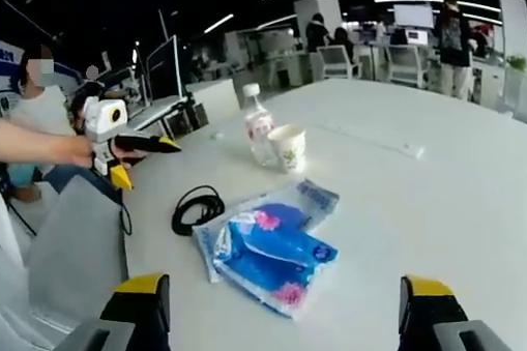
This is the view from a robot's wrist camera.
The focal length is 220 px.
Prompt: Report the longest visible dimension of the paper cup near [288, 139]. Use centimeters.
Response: 9.6 cm

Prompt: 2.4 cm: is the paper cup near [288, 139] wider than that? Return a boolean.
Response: True

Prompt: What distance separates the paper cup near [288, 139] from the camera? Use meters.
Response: 0.385 m

